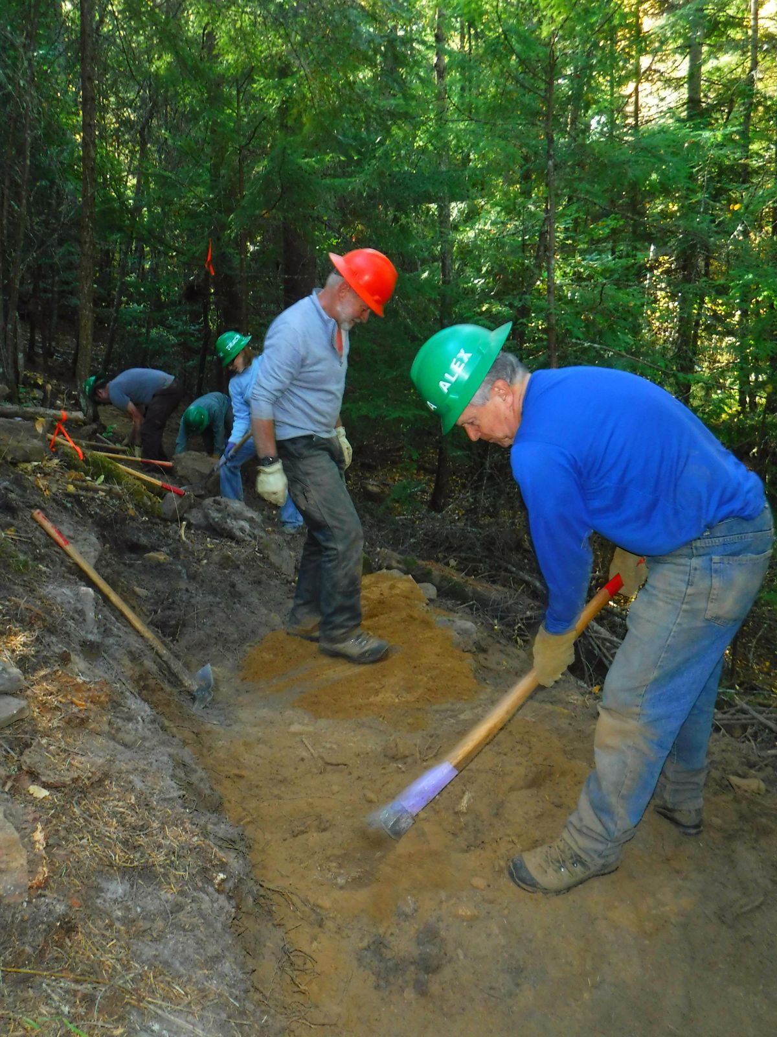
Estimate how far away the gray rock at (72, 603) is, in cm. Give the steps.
Edge pixels: (49, 585), (99, 641)
Actual size ≈ 40.5 cm
Apparent size = √((99 − 49)² + (641 − 585)²) = 75 px
Focal length ≈ 730 px
Distance = focal length × actual size ÷ apparent size = 730 × 40.5 ÷ 75 = 394.2 cm
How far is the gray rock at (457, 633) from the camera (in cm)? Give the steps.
Edge pixels: (440, 615), (473, 652)
Actual size ≈ 35.4 cm
Apparent size = √((473 − 440)² + (652 − 615)²) = 50 px
Distance = focal length × actual size ÷ apparent size = 730 × 35.4 ÷ 50 = 516.8 cm
